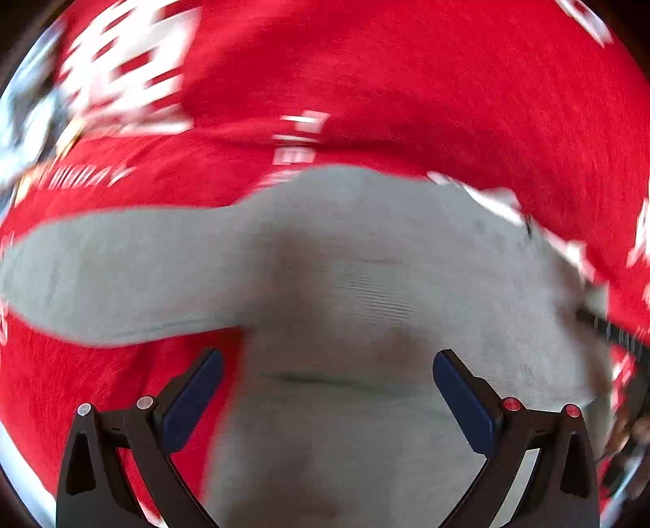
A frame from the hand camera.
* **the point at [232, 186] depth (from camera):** 8.8 inches
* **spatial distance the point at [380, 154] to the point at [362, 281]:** 5.7 inches
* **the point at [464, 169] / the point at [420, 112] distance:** 3.1 inches
